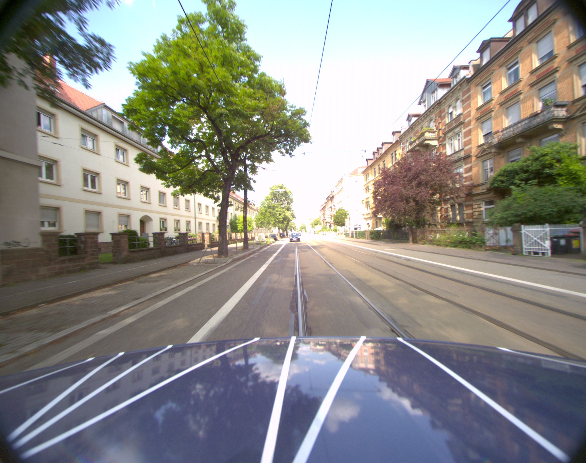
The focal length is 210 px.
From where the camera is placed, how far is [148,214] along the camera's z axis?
68.7 ft

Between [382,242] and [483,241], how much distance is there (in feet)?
38.1

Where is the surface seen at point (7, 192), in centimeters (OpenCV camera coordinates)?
(-897, -130, 643)

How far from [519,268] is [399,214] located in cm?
1224

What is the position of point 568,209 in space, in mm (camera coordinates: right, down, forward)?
(15040, -1318, 11287)

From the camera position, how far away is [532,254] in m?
10.00

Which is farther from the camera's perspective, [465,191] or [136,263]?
[465,191]

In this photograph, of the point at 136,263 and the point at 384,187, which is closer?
the point at 136,263

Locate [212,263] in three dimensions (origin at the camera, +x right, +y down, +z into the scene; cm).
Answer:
(-467, 170, 1172)

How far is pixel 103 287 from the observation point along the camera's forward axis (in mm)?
6710

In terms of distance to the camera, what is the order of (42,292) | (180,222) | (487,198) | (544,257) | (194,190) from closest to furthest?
(42,292)
(544,257)
(194,190)
(487,198)
(180,222)

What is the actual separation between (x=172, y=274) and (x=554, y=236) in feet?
60.3

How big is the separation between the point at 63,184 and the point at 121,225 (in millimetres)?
5178

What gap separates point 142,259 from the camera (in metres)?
11.9

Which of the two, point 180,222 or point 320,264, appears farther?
point 180,222

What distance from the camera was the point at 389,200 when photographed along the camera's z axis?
2004cm

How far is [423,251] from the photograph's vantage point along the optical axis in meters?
14.0

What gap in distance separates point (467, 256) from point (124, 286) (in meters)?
15.9

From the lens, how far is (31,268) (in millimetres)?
6919

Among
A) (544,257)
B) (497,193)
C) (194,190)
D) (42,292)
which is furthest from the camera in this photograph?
(497,193)

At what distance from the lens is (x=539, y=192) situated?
11.9 meters

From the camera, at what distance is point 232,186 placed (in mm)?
14763

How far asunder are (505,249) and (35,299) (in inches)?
811
